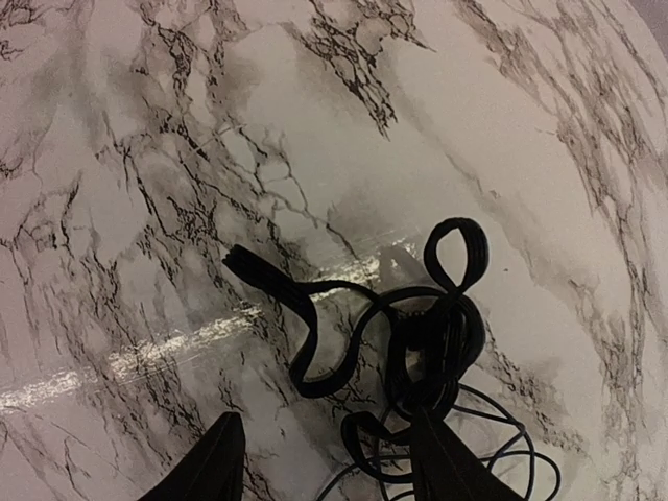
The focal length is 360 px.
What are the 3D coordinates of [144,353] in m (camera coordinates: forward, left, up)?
(0.123, 0.070, -0.041)

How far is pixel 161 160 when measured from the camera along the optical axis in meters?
0.133

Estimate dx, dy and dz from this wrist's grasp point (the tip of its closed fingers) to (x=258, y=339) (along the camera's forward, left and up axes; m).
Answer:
(0.035, 0.026, 0.018)

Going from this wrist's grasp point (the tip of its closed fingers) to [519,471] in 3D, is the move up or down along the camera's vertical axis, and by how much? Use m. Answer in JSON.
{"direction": "down", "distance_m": 0.056}

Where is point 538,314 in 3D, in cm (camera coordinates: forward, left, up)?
(14.3, -9.7, -3.0)

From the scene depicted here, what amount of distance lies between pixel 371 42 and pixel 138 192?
124 millimetres

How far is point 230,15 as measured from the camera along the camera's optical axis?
145 mm

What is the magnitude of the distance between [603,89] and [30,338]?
34.4 centimetres

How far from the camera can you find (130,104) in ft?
0.441

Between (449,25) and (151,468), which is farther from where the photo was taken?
(449,25)

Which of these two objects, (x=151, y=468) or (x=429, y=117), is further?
(x=429, y=117)

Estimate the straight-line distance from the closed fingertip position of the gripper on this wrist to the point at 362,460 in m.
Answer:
0.049

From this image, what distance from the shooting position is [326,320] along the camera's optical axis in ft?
0.434

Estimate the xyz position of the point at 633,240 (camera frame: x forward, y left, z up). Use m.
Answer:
(0.156, -0.179, 0.004)

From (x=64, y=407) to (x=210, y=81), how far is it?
0.154m

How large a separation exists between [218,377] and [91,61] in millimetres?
159

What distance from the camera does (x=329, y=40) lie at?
148 millimetres

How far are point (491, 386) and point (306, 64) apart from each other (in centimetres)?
16.2

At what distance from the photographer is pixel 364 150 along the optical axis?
0.143 meters

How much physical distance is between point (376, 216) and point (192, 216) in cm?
7.1

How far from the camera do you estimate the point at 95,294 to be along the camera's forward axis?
0.123 metres

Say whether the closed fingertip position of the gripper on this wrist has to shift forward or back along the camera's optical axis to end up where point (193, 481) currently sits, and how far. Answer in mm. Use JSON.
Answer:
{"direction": "back", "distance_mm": 35}

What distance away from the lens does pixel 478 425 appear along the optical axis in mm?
134

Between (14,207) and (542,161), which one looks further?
(542,161)

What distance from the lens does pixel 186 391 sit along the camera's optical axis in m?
0.123
